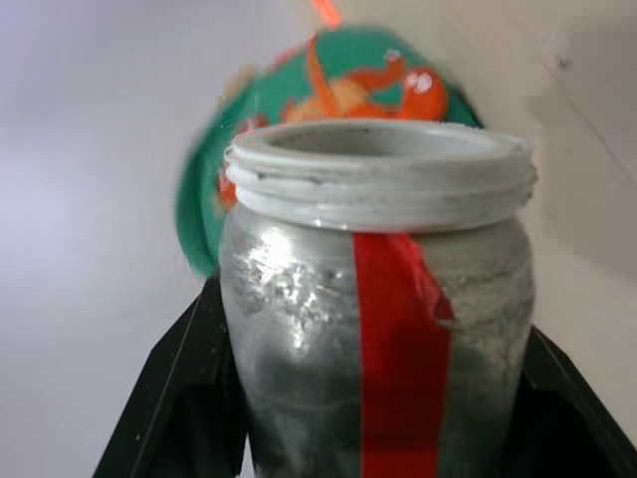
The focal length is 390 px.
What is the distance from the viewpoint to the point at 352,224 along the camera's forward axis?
0.055 meters

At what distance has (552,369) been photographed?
6.6 cm

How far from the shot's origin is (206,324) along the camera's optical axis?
6.9 centimetres

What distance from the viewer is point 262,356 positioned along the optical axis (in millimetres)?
59

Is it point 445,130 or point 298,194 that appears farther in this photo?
point 445,130

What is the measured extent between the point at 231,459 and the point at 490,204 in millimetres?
58

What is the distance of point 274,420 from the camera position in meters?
0.060

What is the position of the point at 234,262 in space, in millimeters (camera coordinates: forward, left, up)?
(62, 13, -3)

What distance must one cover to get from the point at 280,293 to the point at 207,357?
0.056 feet

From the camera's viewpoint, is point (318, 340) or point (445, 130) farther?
point (445, 130)

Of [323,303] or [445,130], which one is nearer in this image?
[323,303]

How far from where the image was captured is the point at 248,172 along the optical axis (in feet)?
0.200

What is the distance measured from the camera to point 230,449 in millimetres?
65

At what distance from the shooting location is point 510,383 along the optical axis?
63 mm

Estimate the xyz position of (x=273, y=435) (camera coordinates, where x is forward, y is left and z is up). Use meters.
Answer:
(0.061, 0.007, -0.030)

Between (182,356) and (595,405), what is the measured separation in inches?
2.61

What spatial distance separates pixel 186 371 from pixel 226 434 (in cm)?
1.3

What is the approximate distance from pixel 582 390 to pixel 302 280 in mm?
50

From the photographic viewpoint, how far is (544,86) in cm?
22.3

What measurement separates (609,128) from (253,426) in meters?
0.224

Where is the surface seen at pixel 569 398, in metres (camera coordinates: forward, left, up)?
(0.062, -0.040, -0.025)
